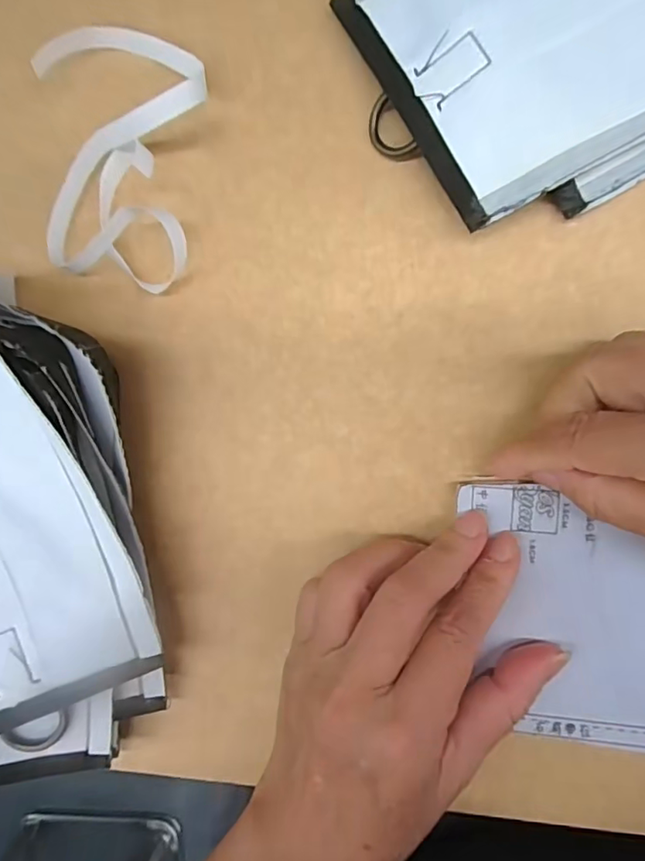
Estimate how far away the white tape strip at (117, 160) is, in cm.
24.0
